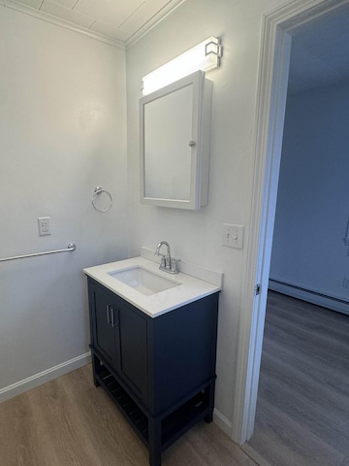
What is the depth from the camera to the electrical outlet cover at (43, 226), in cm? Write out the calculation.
Edges: (44, 216), (44, 236)
True size across the line of sight: about 13.0 cm
Size in the image = 236 - 216 = 20 px
Focal length: about 260 px
Depth = focal length * true size / size in the image = 260 * 13.0 / 20 = 169.0 cm
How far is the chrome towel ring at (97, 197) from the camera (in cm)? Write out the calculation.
Edges: (101, 186), (101, 212)
True size across the line of sight: about 19.4 cm
Size in the image = 212 - 186 = 26 px
Depth = focal length * true size / size in the image = 260 * 19.4 / 26 = 194.0 cm
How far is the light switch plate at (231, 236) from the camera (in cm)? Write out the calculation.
Edges: (233, 224), (233, 248)
True size across the line of sight: about 12.6 cm
Size in the image = 248 - 224 = 24 px
Depth = focal length * true size / size in the image = 260 * 12.6 / 24 = 136.5 cm
